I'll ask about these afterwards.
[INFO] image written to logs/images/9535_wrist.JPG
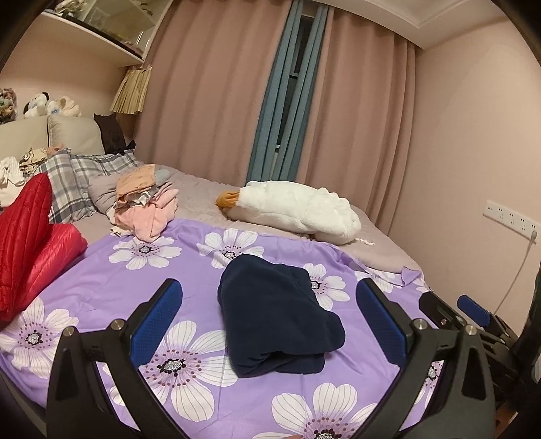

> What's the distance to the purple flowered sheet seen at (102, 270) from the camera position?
The z-distance from the camera to the purple flowered sheet seen at (102, 270) is 42.2 cm.
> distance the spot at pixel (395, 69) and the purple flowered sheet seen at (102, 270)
A straight line from the spot at pixel (395, 69) to the purple flowered sheet seen at (102, 270) would be 230.4 cm long.
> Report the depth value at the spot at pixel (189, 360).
The distance from the camera to the spot at pixel (189, 360) comes out to 28.7 cm.
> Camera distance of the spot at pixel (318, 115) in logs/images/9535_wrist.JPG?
The spot at pixel (318, 115) in logs/images/9535_wrist.JPG lies at roughly 133.3 cm from the camera.
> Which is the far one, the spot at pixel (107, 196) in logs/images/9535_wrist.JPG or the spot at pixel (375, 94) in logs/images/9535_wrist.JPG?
As for the spot at pixel (107, 196) in logs/images/9535_wrist.JPG and the spot at pixel (375, 94) in logs/images/9535_wrist.JPG, the farther away is the spot at pixel (375, 94) in logs/images/9535_wrist.JPG.
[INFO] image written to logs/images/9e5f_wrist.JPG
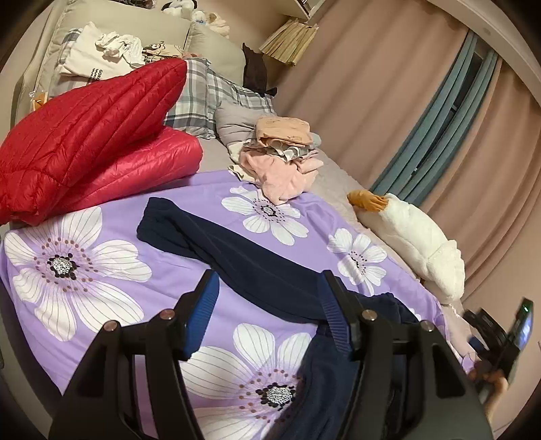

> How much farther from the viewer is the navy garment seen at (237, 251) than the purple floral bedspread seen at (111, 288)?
The camera's distance to the navy garment seen at (237, 251) is greater than its distance to the purple floral bedspread seen at (111, 288) by 15.0 cm.
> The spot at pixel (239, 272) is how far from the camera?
From the lens, the spot at pixel (239, 272) is about 31.9 cm away.
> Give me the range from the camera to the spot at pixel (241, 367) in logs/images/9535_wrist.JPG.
Looking through the camera, the spot at pixel (241, 367) in logs/images/9535_wrist.JPG is about 28.0 cm away.
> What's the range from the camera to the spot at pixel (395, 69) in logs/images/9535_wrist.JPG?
The spot at pixel (395, 69) in logs/images/9535_wrist.JPG has a depth from the camera of 121.5 cm.
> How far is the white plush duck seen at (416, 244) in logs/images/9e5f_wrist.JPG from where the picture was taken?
The distance from the camera to the white plush duck seen at (416, 244) in logs/images/9e5f_wrist.JPG is 59.0 cm.
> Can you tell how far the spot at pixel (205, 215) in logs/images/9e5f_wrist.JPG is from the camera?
The spot at pixel (205, 215) in logs/images/9e5f_wrist.JPG has a depth from the camera of 40.6 cm.
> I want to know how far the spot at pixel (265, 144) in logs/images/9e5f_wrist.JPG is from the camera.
The z-distance from the camera to the spot at pixel (265, 144) in logs/images/9e5f_wrist.JPG is 59.2 cm.
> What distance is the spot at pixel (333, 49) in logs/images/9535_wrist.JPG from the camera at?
Measured from the camera, the spot at pixel (333, 49) in logs/images/9535_wrist.JPG is 117.5 cm away.
